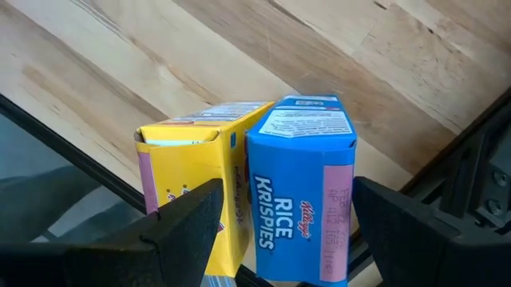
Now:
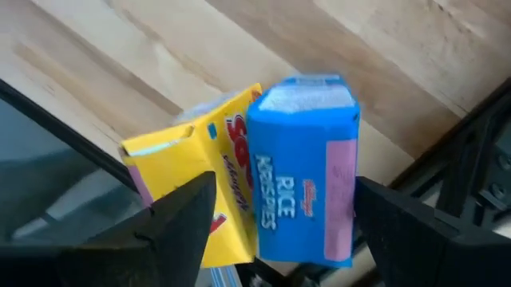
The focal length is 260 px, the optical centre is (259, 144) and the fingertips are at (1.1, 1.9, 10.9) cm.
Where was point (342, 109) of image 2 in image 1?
[340, 136]
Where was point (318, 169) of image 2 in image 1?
[315, 192]
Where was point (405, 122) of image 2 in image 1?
[401, 138]
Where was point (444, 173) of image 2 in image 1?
[442, 190]
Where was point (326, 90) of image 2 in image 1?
[325, 114]
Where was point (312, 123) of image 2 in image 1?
[310, 149]
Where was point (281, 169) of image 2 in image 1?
[280, 191]
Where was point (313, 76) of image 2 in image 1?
[311, 98]
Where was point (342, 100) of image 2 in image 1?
[340, 126]
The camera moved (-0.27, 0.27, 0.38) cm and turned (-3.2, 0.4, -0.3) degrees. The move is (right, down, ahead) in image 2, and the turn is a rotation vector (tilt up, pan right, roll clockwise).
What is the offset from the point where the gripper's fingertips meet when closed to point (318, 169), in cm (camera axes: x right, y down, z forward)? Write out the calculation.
Same point in image 1: (315, 192)
Lens distortion: small
With the camera's turn undone = (315, 192) rotated by (3.2, -0.4, 0.3) degrees = (312, 177)
Parallax in y = 177 - 169 = 8 px, too small to triangulate
Depth by eye ~ 9.9 cm
Right of the camera = (x - centre x) * depth / focal length = (318 - 259) * 9.9 / 260 = 2.2 cm
Down from the camera = (y - centre y) * depth / focal length = (169 - 144) * 9.9 / 260 = 1.0 cm
From the fingertips = (right, down, depth) - fingertips = (2.2, 1.0, 9.9) - (1.1, 1.9, 10.9) = (1.1, -0.9, -1.0) cm
Would the fingertips close on that exact spot? maybe
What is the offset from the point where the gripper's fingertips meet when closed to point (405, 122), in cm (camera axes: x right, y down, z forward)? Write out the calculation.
Same point in image 1: (401, 138)
Lens distortion: small
With the camera's turn undone = (401, 138) rotated by (3.2, -0.4, 0.3) degrees = (399, 124)
Parallax in x = 399 - 405 = -6 px, too small to triangulate
Depth by eye ~ 20.6 cm
Right of the camera = (x - centre x) * depth / focal length = (405 - 259) * 20.6 / 260 = 11.6 cm
Down from the camera = (y - centre y) * depth / focal length = (122 - 144) * 20.6 / 260 = -1.7 cm
From the fingertips = (right, down, depth) - fingertips = (11.6, -1.7, 20.6) - (1.1, 1.9, 10.9) = (10.5, -3.6, 9.7) cm
Would the fingertips close on that exact spot? no
